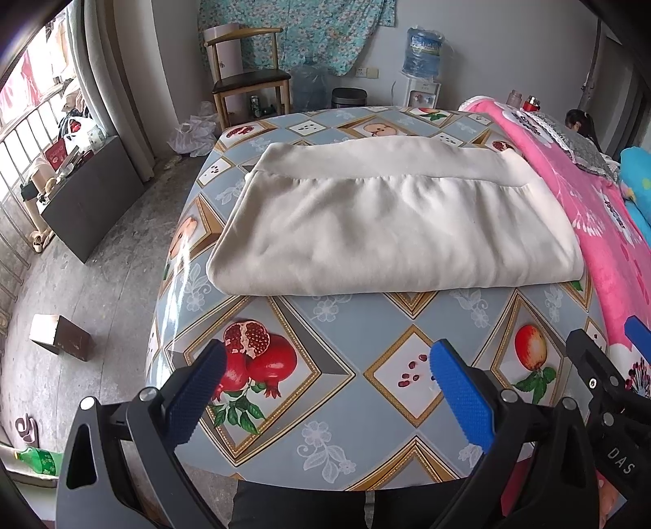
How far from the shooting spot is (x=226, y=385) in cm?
18.8

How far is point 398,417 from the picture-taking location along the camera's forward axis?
172 mm

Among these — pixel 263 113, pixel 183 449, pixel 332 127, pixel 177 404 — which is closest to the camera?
pixel 177 404

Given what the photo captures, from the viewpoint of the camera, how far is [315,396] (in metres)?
0.184

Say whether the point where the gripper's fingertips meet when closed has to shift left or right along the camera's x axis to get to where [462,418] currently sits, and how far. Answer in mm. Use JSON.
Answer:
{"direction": "right", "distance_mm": 50}

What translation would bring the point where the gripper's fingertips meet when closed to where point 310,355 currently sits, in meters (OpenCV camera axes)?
(-0.013, 0.035, 0.074)

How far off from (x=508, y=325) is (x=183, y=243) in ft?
1.309

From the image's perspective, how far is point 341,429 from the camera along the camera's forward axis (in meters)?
0.168

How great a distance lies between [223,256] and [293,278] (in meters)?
0.073

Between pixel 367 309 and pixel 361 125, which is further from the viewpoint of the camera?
pixel 361 125

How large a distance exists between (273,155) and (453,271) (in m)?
0.272

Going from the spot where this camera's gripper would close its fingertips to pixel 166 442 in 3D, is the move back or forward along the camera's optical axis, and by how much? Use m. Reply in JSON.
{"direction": "back", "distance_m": 0.084}

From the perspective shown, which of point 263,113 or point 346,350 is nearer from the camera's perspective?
point 346,350

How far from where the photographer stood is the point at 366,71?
4.502 feet

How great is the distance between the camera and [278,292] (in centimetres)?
22.2

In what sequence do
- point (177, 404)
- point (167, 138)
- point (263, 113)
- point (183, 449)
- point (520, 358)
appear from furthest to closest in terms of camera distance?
point (263, 113) > point (167, 138) > point (520, 358) > point (183, 449) > point (177, 404)

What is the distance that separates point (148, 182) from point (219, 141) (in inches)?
42.77

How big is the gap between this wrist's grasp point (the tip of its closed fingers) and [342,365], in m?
0.082

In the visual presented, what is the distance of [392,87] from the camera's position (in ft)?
4.830

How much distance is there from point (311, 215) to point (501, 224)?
0.758 feet

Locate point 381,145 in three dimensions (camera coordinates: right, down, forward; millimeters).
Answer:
(79, -180, 314)

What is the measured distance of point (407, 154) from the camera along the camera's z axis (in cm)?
30.2

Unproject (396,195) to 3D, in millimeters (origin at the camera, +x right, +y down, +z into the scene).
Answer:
(81, -90, 271)

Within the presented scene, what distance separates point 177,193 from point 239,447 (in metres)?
1.249

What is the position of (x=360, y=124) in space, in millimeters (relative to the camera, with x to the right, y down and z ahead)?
(72, -309, 449)

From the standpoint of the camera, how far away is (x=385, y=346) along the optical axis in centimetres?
20.8

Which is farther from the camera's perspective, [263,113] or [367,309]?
[263,113]
